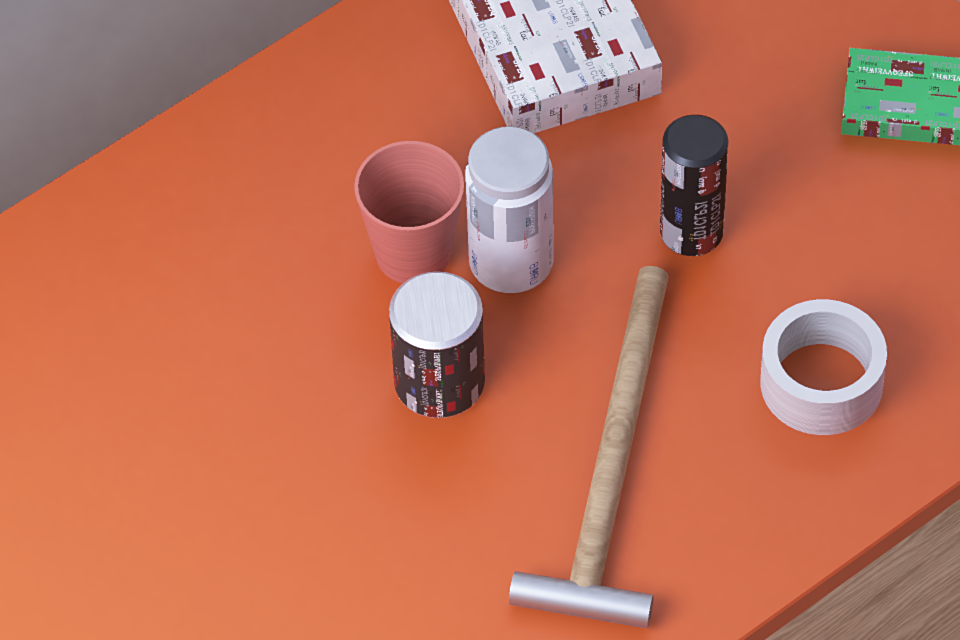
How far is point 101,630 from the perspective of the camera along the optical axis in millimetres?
3143

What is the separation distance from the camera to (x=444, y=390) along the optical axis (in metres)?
3.206

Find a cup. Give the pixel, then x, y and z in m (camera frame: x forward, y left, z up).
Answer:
(410, 207), at (3.332, 0.058, 0.094)

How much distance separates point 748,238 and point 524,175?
240 mm

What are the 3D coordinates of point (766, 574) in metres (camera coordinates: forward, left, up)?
(3.158, -0.226, -0.200)

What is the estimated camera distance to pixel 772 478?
3207mm

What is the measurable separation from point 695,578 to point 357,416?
0.310 meters

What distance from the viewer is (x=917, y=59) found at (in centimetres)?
340.6

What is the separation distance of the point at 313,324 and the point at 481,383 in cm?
15.7

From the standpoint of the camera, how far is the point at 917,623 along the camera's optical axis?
163.18 inches

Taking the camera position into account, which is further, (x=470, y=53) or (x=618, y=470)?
(x=470, y=53)

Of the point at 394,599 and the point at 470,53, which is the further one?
the point at 470,53

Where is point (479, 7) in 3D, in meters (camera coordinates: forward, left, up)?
(3.418, 0.000, 0.266)

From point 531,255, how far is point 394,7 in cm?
32.6

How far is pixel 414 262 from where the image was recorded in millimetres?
3281

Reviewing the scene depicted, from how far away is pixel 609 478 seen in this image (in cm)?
318.0

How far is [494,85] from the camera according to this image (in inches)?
133.94
